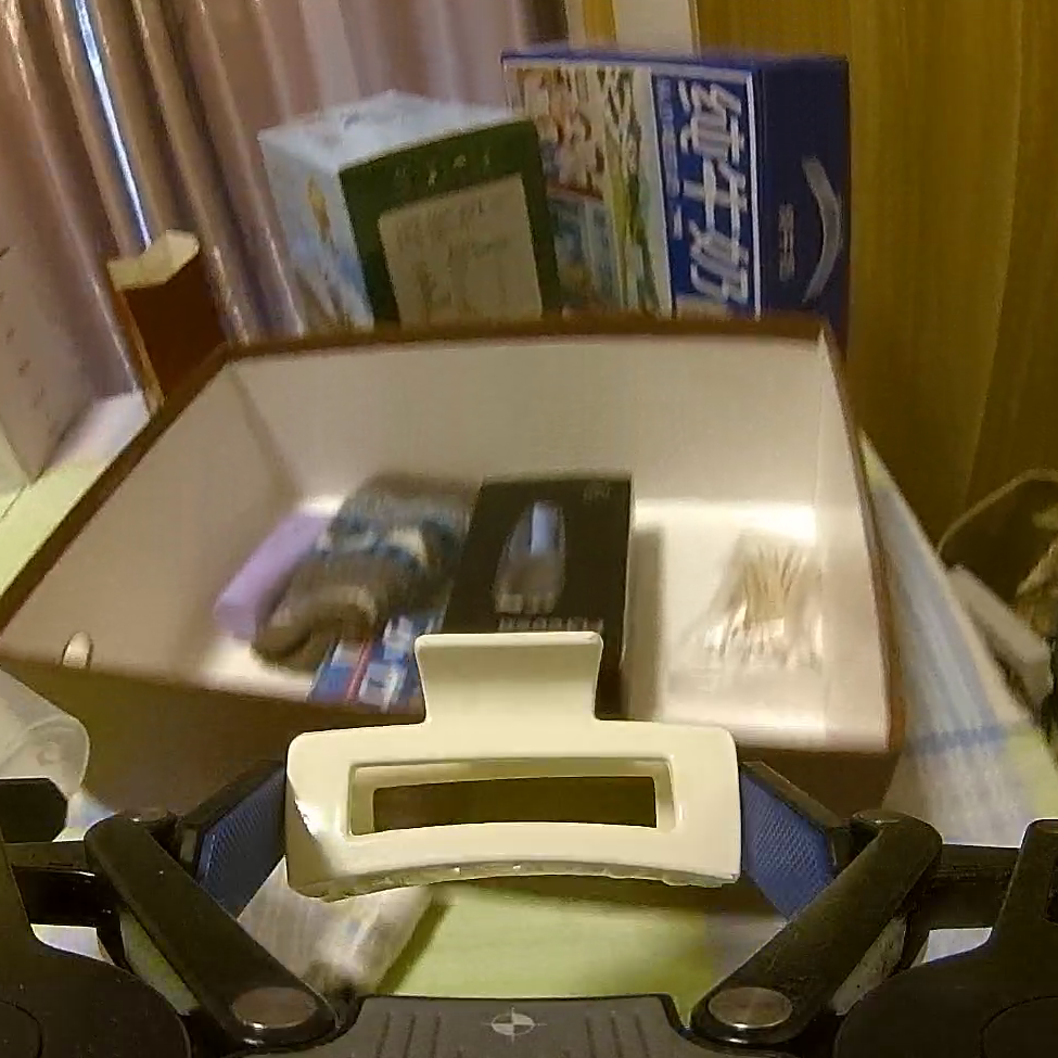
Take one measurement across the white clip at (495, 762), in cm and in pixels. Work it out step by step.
Real size ≈ 7.7 cm
Opposite edges: (287, 769), (735, 754)
Apparent size = √((735 - 287)² + (769 - 754)²) = 448 px
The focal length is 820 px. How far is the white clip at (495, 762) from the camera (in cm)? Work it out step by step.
Depth = focal length × real size / apparent size = 820 × 7.7 / 448 = 14.1 cm
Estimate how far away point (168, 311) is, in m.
0.528
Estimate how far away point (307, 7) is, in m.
1.067
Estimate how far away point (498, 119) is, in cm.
42.7
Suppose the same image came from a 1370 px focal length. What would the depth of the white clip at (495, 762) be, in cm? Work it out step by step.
Depth = focal length × real size / apparent size = 1370 × 7.7 / 448 = 23.5 cm
